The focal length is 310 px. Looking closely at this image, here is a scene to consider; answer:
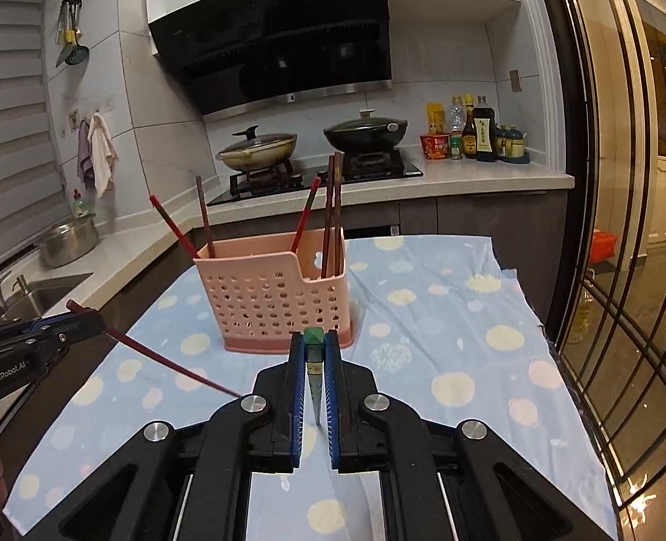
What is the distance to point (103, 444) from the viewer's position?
268 millimetres

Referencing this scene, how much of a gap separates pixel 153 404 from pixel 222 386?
101 millimetres

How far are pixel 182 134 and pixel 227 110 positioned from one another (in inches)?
10.17

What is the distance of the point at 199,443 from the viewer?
0.227 ft

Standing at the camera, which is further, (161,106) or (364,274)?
(161,106)

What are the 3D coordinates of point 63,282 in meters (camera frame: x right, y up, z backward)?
(-0.765, -0.039, -0.650)

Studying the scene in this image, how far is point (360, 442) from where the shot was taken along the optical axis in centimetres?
7.1

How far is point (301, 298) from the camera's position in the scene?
375 millimetres

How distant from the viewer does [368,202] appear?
913 mm

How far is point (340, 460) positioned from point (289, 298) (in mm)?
314

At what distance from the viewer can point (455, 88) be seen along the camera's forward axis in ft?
4.008

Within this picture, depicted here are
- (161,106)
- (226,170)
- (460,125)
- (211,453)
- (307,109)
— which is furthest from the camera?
(226,170)

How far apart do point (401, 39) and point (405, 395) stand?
57.86 inches

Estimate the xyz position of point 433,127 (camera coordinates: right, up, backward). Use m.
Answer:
(0.464, 0.650, -1.280)

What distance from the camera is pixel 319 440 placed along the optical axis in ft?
0.933

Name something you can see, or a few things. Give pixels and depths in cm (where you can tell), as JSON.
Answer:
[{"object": "green chopstick", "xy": [315, 370], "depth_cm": 11.9}, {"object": "sink", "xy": [35, 297]}]

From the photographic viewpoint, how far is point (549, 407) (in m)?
0.259
